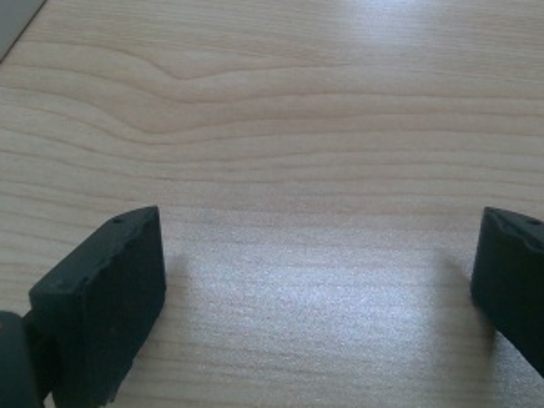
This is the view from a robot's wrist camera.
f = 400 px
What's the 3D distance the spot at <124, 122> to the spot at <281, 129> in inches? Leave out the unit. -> 2.1
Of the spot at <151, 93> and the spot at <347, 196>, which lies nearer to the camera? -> spot at <347, 196>
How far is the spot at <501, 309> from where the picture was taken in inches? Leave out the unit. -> 3.1
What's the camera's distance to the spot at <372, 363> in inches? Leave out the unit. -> 3.7
